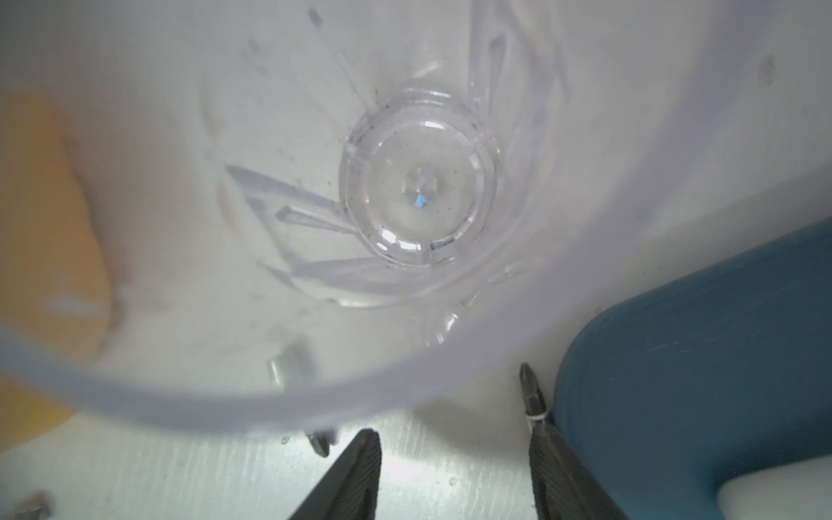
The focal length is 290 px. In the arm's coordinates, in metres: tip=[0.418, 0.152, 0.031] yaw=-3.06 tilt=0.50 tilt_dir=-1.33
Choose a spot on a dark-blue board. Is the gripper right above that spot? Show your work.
Dark-blue board: at (697, 360)
Going straight down, the gripper lands at: (443, 409)
Gap right in the image ≈ 0.091 m
Gap up in the image ≈ 0.021 m
Image right, in the arm's axes = (cos(yaw), sin(yaw)) = (cos(-3.06), sin(-3.06)) = (-0.997, -0.082)
Image up, in the arm's axes = (-sin(yaw), cos(yaw)) = (0.082, -0.997)
Move = gap right × image right + gap up × image up = 0.091 × (-0.997, -0.082) + 0.021 × (0.082, -0.997) = (-0.089, -0.028) m
New position = tip + move = (0.418, 0.152) + (-0.089, -0.028) = (0.329, 0.124) m
Length of the move = √((-0.089)² + (-0.028)²) = 0.093 m
Lined up (within 0.02 m)? 0.093 ≥ 0.02, so no
